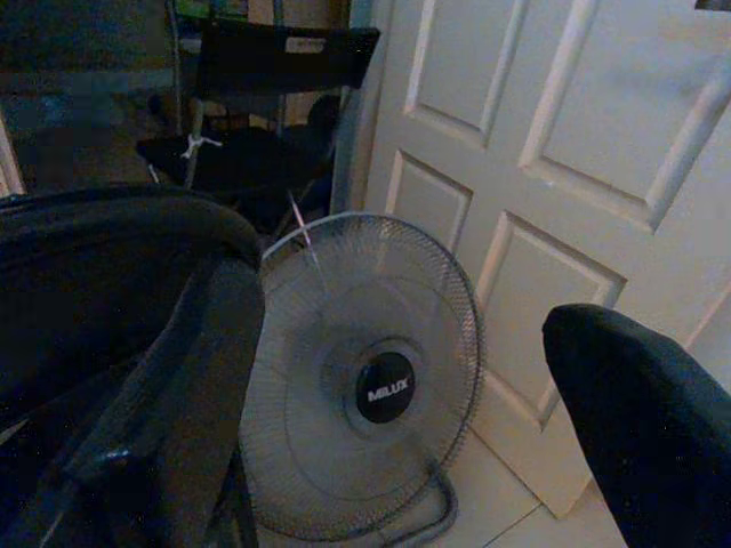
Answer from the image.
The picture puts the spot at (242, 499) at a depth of 0.49 metres.
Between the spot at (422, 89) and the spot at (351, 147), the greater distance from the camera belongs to the spot at (351, 147).
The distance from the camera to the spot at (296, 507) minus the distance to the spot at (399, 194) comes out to -0.42 metres.
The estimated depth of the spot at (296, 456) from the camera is 0.57 metres.
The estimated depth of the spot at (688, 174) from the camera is 0.56 metres.
